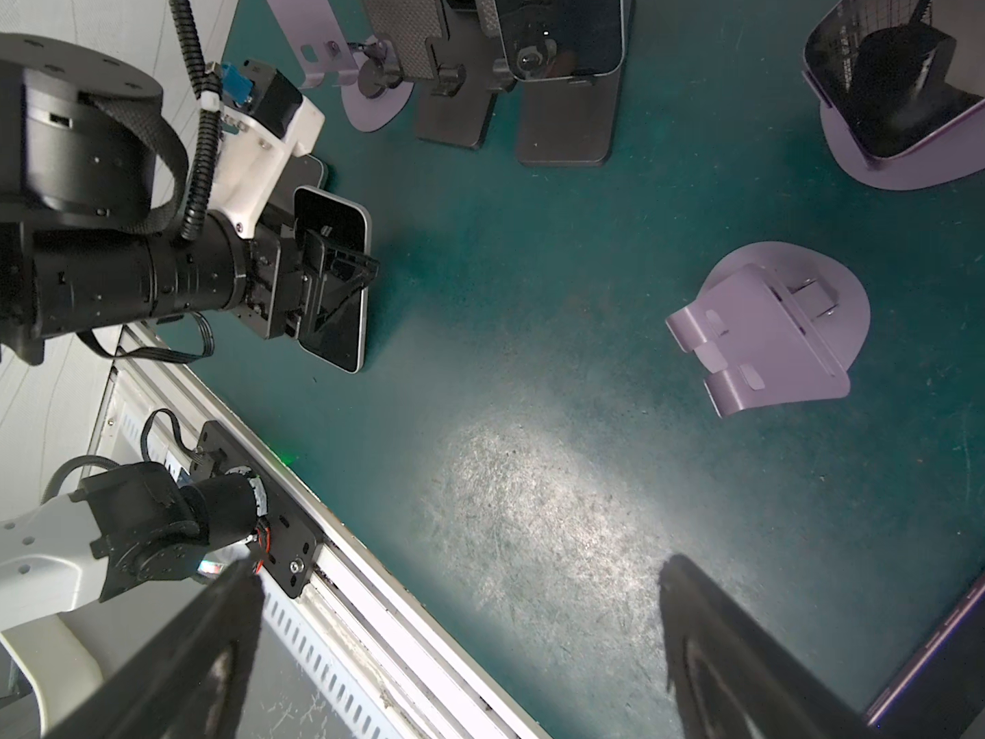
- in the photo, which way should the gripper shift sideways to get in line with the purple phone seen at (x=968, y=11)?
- right
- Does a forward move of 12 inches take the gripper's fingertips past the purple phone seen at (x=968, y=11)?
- yes
